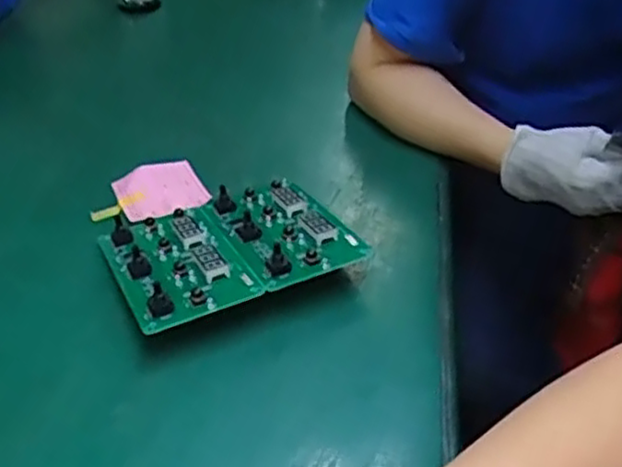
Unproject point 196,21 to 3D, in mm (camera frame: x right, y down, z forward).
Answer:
(-169, -312, 1052)

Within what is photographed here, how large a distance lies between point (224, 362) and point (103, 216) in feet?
0.778

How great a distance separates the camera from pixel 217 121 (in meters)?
0.823

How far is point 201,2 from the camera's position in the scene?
3.591ft

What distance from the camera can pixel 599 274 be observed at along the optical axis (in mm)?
982

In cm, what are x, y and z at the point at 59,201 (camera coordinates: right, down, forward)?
(-25.5, -3.2, 71.8)

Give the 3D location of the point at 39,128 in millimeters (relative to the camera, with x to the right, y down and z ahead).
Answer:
(-321, -123, 835)

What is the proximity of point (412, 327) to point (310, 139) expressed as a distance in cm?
28.7

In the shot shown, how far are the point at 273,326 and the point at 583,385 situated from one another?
0.243 m

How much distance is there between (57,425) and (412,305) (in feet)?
0.954

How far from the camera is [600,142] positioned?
658 mm

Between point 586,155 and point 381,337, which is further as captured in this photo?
point 586,155

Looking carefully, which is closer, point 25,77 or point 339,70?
point 339,70

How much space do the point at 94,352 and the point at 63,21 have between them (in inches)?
30.81

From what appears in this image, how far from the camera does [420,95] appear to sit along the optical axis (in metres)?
0.771

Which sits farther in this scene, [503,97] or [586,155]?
[503,97]

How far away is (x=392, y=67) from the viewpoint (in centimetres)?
79.3

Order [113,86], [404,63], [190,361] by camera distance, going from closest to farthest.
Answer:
[190,361]
[404,63]
[113,86]

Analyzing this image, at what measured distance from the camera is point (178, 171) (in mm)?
758

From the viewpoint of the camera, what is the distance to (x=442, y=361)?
56.0 cm

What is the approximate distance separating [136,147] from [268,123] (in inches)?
5.97

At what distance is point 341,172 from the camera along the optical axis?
0.762 meters

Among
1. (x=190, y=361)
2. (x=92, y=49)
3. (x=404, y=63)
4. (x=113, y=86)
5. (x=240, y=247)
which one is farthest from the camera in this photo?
(x=92, y=49)
